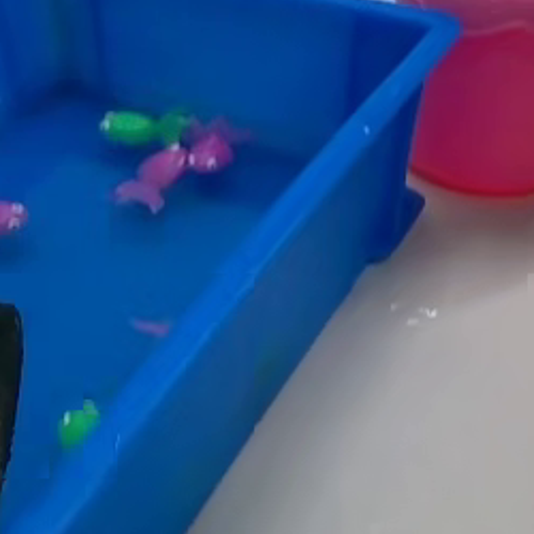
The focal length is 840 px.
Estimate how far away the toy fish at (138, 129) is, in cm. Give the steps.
Physical span ≈ 3.7 cm
Edge pixels: (101, 129), (186, 129)
Apparent span = 186 − 101 = 85 px
Depth = focal length × physical span / apparent span = 840 × 3.7 / 85 = 36.6 cm
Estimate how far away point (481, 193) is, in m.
0.35
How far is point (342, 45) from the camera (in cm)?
30.7
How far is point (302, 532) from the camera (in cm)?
24.4
